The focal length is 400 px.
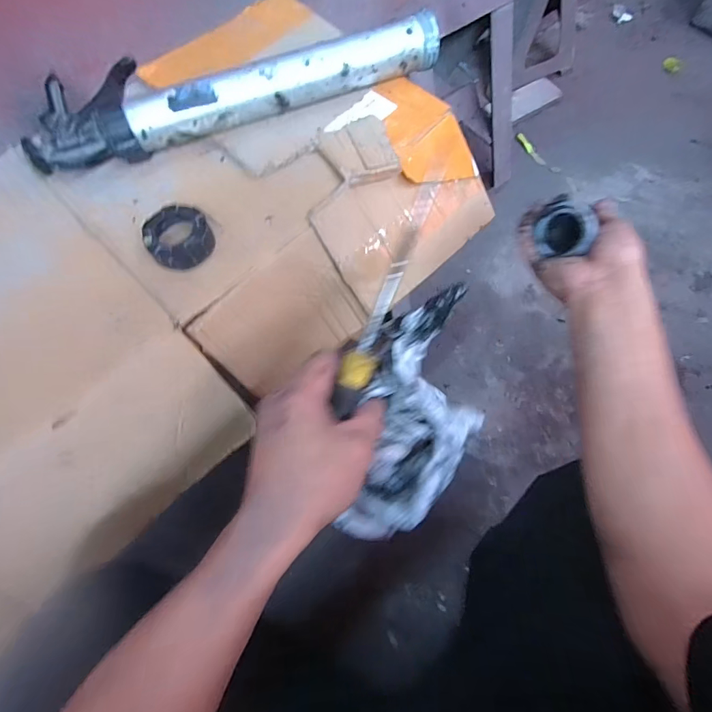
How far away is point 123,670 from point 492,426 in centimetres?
62.0

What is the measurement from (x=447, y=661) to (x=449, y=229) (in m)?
0.491

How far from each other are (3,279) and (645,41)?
1.508 metres

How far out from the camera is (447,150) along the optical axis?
47.7 cm

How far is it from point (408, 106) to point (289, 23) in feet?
0.714

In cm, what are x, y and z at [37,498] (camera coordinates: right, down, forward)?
(-28.5, 12.8, 35.8)

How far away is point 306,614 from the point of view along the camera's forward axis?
1.757ft

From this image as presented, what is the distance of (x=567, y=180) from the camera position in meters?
0.893

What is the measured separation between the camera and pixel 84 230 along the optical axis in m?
0.437

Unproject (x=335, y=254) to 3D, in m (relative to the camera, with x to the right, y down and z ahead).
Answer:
(-0.023, -0.114, 0.450)

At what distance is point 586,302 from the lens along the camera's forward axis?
0.337m

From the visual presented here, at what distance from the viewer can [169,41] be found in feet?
1.928

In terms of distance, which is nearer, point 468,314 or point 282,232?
point 282,232

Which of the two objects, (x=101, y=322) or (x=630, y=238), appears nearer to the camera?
(x=630, y=238)

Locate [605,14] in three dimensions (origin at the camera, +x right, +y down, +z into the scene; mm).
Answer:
(684, -937, 1100)

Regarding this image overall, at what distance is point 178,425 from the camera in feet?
1.339

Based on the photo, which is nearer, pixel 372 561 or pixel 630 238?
pixel 630 238

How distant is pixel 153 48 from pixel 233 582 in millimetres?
716

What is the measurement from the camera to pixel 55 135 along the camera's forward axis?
0.448m

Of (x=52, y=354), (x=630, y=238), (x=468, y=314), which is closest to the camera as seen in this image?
(x=630, y=238)

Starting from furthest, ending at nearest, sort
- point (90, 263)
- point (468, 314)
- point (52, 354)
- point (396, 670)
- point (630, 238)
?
point (468, 314)
point (396, 670)
point (90, 263)
point (52, 354)
point (630, 238)

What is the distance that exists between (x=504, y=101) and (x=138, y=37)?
0.619m

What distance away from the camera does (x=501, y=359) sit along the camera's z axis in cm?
75.1
